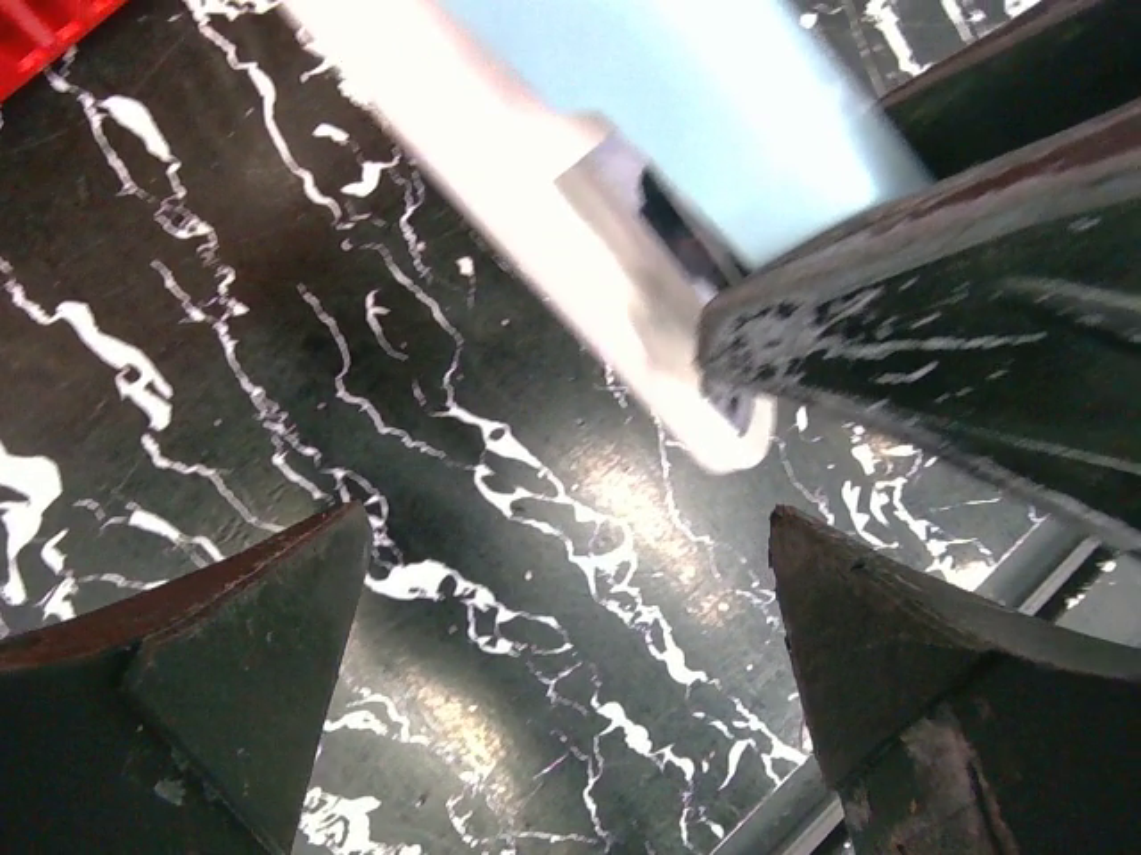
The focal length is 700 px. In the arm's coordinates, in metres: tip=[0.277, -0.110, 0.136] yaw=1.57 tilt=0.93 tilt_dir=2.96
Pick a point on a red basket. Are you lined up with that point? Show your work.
Red basket: pixel (41, 31)
Spot straight below the gripper: (490, 494)
Gap right in the image ≈ -0.143 m
Gap up in the image ≈ 0.142 m
Image right, in the arm's axes = (cos(yaw), sin(yaw)) = (cos(1.57), sin(1.57)) = (0.001, 1.000)
Image up, in the arm's axes = (-sin(yaw), cos(yaw)) = (-1.000, 0.001)
Move = gap right × image right + gap up × image up = -0.143 × (0.001, 1.000) + 0.142 × (-1.000, 0.001) = (-0.142, -0.143) m
New position = tip + move = (0.277, -0.110) + (-0.142, -0.143) = (0.135, -0.253) m
Distance to move = √((-0.142)² + (-0.143)²) = 0.202 m
Lined up (within 0.02 m)? 0.202 ≥ 0.02, so no
